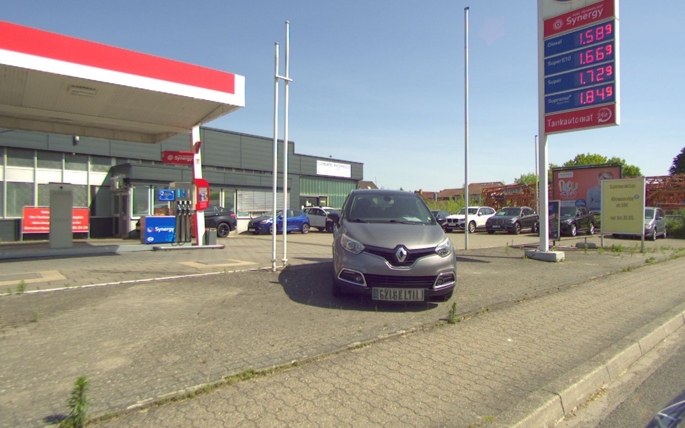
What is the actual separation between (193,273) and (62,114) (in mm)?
7476

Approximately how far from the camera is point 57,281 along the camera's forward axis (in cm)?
713

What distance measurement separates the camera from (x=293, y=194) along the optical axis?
2985 cm

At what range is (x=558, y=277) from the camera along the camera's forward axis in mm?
8079

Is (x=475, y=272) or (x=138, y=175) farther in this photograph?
(x=138, y=175)

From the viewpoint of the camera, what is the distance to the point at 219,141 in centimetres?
2523

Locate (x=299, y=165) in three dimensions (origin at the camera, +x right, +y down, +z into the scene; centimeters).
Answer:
(-315, -339, 3014)

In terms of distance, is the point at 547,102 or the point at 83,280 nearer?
the point at 83,280

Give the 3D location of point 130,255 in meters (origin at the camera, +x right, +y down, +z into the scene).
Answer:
(-5.92, 1.11, 11.59)

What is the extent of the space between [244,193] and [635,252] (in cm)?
1879

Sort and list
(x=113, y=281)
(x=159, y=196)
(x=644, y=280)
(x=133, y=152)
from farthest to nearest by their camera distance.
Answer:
(x=133, y=152) > (x=159, y=196) > (x=644, y=280) > (x=113, y=281)

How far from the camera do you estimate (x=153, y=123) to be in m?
13.5

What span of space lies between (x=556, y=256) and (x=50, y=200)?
13.8 meters

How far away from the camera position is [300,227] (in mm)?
25051

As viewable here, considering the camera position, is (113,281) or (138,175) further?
(138,175)

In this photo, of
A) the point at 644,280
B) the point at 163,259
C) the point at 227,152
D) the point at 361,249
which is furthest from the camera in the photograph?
the point at 227,152

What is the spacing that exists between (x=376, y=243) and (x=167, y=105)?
367 inches

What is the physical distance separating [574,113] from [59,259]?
13.3 m

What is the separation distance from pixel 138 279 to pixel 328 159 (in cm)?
2577

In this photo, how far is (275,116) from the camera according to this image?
7947 millimetres

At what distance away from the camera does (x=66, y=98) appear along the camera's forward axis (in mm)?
11037

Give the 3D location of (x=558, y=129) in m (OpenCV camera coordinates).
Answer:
(5.40, -2.05, 10.59)

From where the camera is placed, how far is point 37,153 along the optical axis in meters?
18.5
